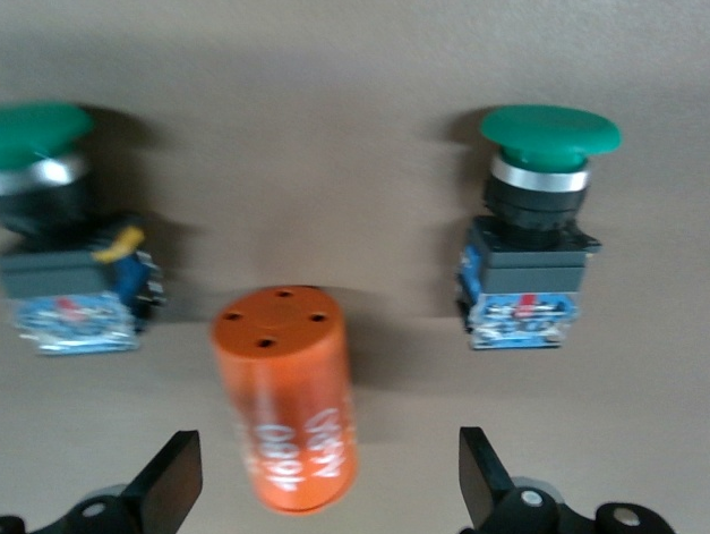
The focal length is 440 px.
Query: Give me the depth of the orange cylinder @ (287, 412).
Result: About 5.7 inches
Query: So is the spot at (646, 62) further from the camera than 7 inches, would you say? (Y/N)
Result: N
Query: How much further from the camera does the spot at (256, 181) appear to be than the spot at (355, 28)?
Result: About 0.8 inches
